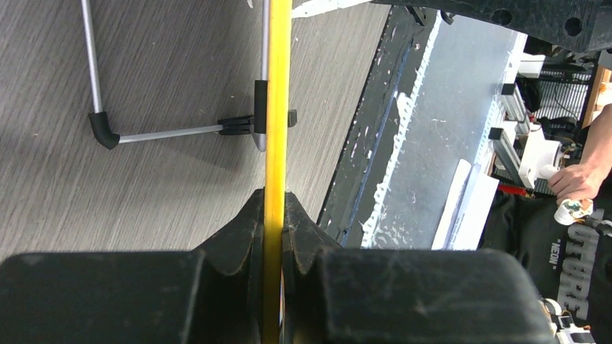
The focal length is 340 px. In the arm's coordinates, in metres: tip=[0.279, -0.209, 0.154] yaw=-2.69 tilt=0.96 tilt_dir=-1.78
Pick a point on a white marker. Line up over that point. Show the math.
White marker: pixel (341, 1)
Where the gripper would land: (148, 157)
Offset right in the image: about 0.066 m
Offset up in the image: about 0.096 m
Image right, in the arm's axes = (cos(yaw), sin(yaw)) = (cos(-2.69), sin(-2.69)) = (-0.900, -0.436)
Image up, in the arm's axes = (-sin(yaw), cos(yaw)) = (0.436, -0.900)
Move = offset right * image right + offset up * image up = 0.066 * (-0.900, -0.436) + 0.096 * (0.436, -0.900) = (-0.018, -0.115) m
New position = tip + move = (0.279, -0.209) + (-0.018, -0.115) = (0.261, -0.324) m
Length of the move = sqrt((-0.018)^2 + (-0.115)^2) = 0.116 m
Lined up already (within 0.02 m)? 0.116 >= 0.02, so no
